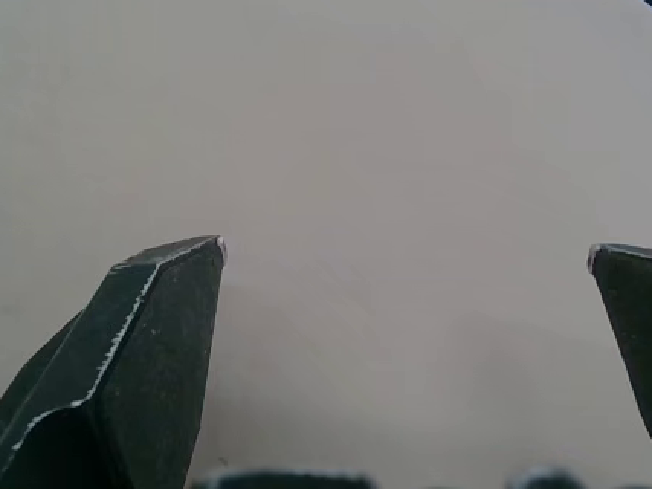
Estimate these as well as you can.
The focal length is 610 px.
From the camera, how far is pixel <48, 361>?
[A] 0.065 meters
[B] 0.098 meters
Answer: A
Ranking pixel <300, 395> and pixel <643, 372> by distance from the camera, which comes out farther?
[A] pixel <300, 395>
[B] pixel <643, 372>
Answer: A
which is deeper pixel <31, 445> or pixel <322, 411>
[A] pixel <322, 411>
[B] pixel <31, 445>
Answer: A
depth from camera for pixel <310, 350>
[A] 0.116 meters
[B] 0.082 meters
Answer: A
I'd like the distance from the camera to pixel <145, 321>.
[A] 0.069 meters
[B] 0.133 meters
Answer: A
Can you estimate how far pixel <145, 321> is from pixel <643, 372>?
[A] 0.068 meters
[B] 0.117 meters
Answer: A
